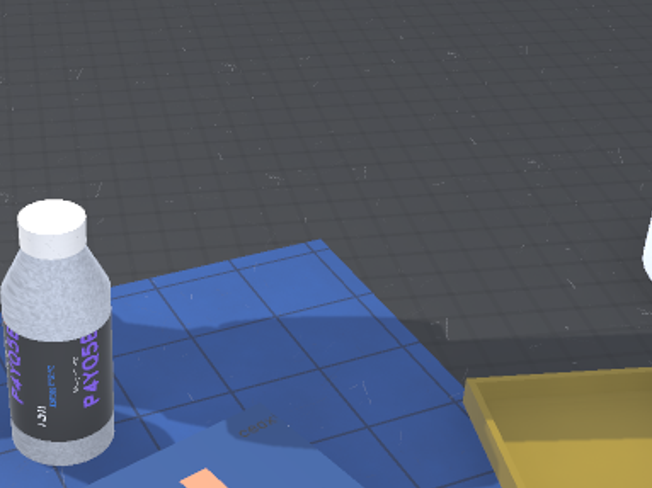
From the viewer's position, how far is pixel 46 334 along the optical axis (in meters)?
0.571

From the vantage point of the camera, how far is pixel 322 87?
3.227ft

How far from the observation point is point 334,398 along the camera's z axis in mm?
672

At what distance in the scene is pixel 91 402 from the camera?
23.65 inches

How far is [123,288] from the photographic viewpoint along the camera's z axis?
2.435 ft

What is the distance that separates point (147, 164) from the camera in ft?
2.851

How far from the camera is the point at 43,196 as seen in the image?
825 millimetres
